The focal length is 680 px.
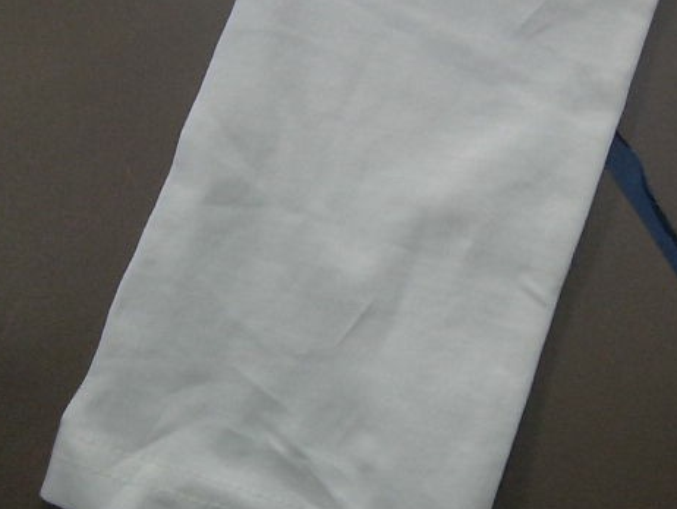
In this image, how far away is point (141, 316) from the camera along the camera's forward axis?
0.20m

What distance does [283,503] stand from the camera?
18.6 centimetres

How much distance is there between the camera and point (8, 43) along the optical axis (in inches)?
9.00

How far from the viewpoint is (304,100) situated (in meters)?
0.21

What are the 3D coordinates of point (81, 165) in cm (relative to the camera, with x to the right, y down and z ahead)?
(-7.9, -2.8, 21.7)

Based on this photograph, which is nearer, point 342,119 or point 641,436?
point 641,436

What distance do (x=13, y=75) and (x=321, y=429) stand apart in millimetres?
150

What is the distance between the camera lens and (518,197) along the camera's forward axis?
200 millimetres

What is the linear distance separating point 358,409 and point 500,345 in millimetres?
44

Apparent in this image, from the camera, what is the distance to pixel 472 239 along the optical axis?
199 millimetres

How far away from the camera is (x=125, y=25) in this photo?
8.91 inches

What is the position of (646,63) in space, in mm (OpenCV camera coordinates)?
(97, -60, 208)

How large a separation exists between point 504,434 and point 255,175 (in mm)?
105

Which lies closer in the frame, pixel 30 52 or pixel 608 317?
pixel 608 317

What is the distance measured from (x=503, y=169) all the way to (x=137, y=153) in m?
0.11

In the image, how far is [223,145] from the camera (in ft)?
0.70

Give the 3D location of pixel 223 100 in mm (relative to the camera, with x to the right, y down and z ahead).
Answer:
(-36, -48, 217)

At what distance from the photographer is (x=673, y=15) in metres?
0.21

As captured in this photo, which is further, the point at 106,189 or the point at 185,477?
the point at 106,189

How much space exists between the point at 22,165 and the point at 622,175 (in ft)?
0.60

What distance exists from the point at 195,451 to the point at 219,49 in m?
0.12
